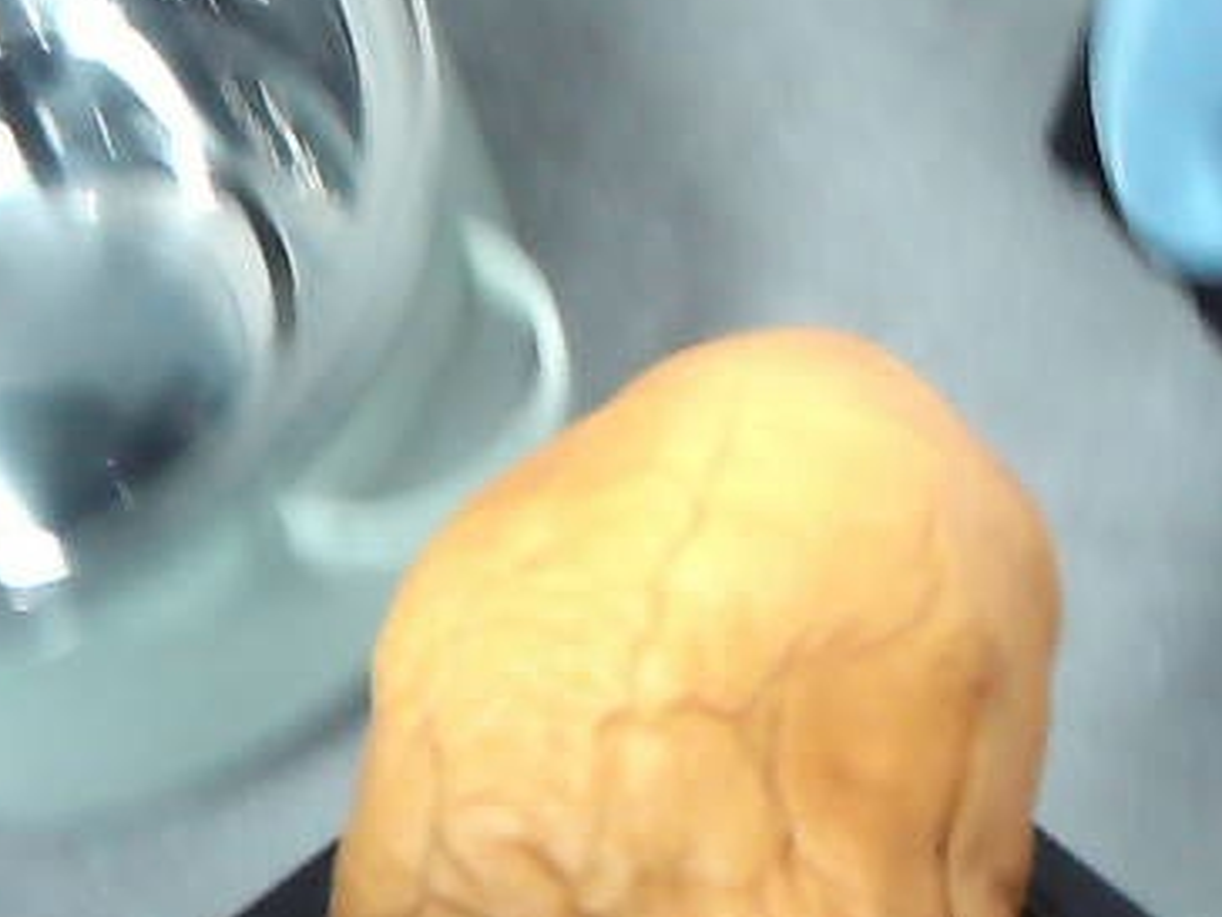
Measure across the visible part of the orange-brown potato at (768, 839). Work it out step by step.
Real span ~ 4.4 cm
Edges: (357, 807), (1030, 860)
Span in pixels = sqrt((1030 - 357)**2 + (860 - 807)**2) = 675 px
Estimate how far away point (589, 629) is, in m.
0.092
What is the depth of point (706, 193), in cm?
44.7
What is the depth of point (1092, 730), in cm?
38.8
